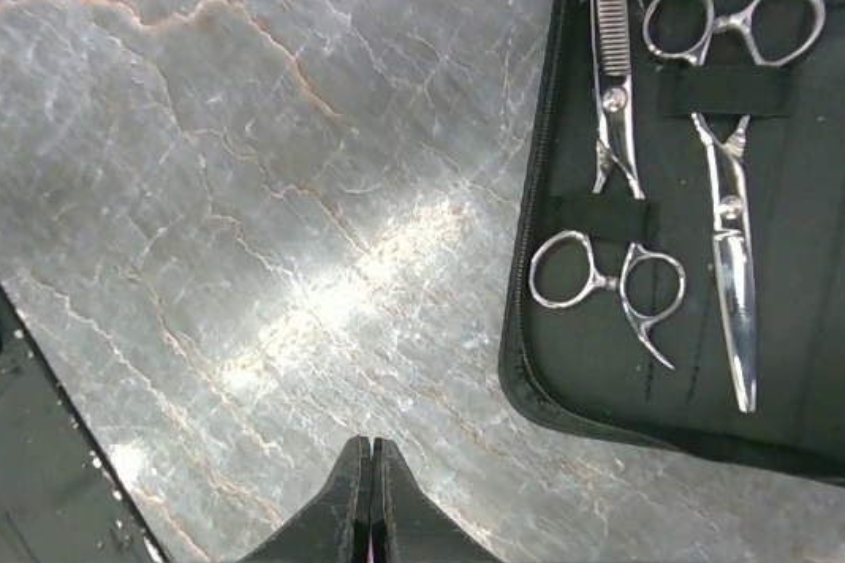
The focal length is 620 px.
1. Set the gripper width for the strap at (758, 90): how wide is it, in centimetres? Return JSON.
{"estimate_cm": 1.7}
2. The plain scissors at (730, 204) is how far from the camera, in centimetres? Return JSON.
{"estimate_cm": 22.2}
